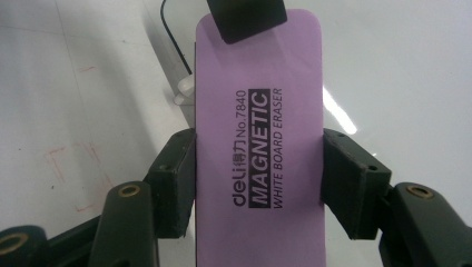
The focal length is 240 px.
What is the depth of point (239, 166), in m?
0.089
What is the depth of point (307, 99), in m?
0.086
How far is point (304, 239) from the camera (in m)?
0.085
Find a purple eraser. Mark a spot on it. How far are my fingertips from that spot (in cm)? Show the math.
Where the fingertips would meet: pixel (254, 147), depth: about 11.2 cm
Purple eraser: pixel (259, 87), depth: about 8.7 cm
Forward = object depth - fingertip depth = 8.7 - 11.2 = -2.5 cm
Right of the fingertips: about 0.0 cm
Down from the fingertips: about -2.3 cm
Total distance = sqrt(forward^2 + right^2 + down^2) = sqrt((-2.5)^2 + 0.0^2 + (-2.3)^2) = 3.4 cm
